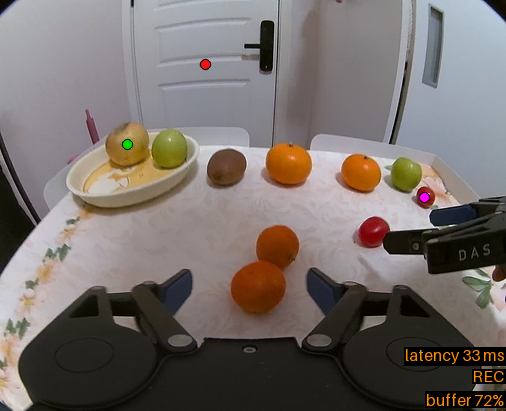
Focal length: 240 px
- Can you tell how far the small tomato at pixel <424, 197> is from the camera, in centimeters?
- 27.6 cm
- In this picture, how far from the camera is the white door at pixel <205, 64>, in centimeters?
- 100.7 cm
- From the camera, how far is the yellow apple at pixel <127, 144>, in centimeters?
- 30.2 cm
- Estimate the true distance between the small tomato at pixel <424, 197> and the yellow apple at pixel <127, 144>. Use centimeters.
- 44.4 cm
